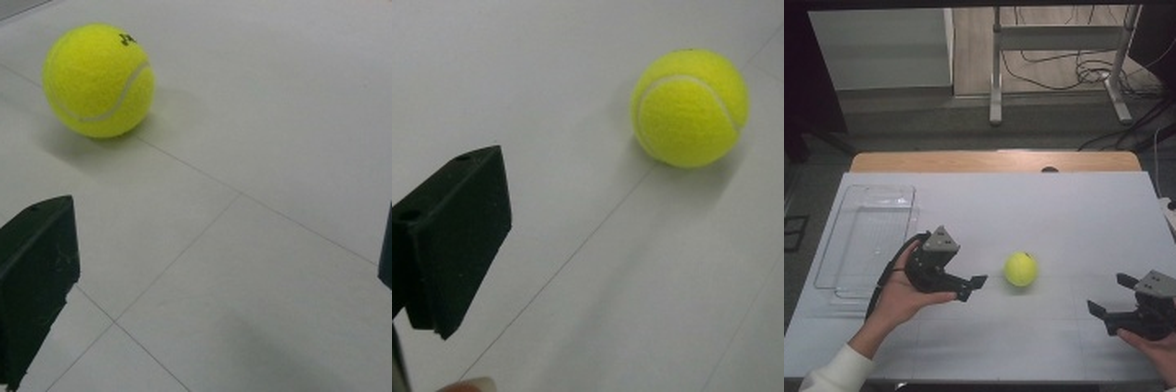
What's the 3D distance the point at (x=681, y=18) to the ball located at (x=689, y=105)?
16.4 cm.
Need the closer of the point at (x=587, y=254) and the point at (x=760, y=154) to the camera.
The point at (x=587, y=254).
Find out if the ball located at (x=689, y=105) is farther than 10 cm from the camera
Yes.
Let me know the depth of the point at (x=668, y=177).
22.0 cm.
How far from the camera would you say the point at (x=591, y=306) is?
18.3 cm.
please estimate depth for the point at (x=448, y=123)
23.9 cm.
